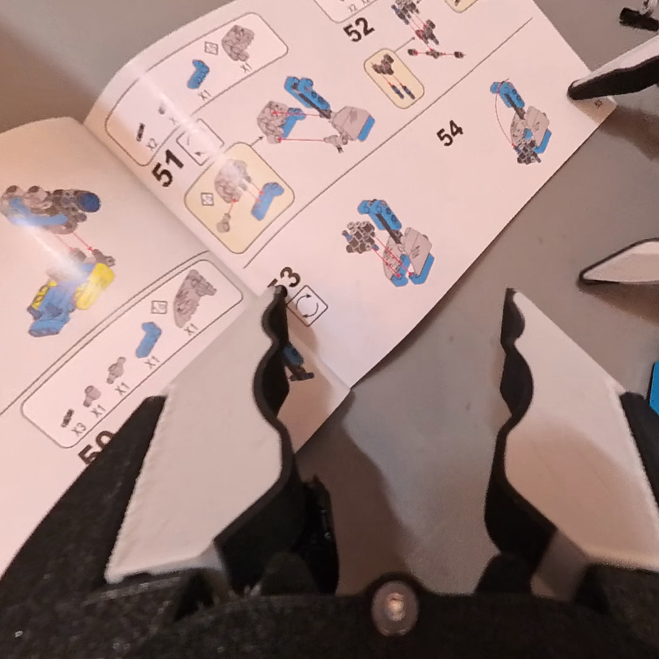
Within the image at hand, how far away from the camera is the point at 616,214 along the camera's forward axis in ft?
0.588

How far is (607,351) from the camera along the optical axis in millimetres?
173

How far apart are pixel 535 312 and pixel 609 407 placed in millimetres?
38

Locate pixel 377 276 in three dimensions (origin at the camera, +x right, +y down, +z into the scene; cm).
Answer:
(1.9, -1.9, 15.3)

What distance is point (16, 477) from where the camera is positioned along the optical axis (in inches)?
5.55

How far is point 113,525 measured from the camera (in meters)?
0.071

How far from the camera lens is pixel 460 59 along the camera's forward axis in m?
0.176

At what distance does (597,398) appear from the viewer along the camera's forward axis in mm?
80

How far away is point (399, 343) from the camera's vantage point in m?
0.165

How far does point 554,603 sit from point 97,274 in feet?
0.454

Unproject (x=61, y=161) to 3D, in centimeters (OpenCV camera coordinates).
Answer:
(-7.7, -5.0, 14.4)

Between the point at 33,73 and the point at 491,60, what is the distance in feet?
0.562

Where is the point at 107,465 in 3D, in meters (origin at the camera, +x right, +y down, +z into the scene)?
(-0.037, 0.023, 0.081)

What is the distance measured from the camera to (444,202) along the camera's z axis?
0.164 meters

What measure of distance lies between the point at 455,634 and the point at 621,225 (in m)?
0.199

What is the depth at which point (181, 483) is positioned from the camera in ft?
0.249
